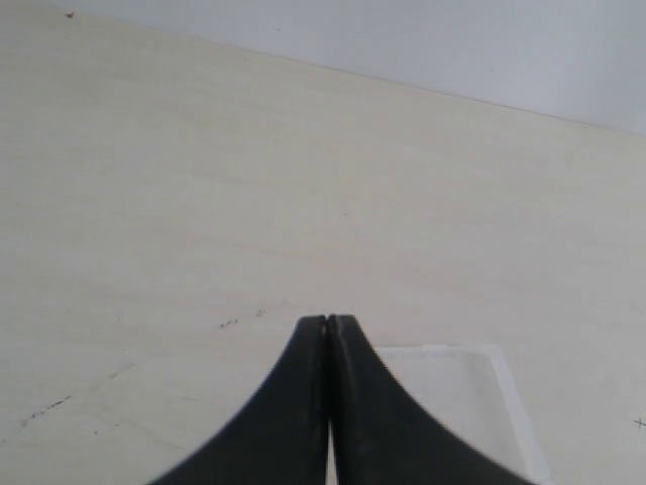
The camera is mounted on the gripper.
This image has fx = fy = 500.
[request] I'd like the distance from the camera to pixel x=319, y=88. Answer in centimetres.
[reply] About 57.6 cm.
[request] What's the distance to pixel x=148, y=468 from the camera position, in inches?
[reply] About 11.7 in.
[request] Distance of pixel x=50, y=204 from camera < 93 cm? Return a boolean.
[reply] True
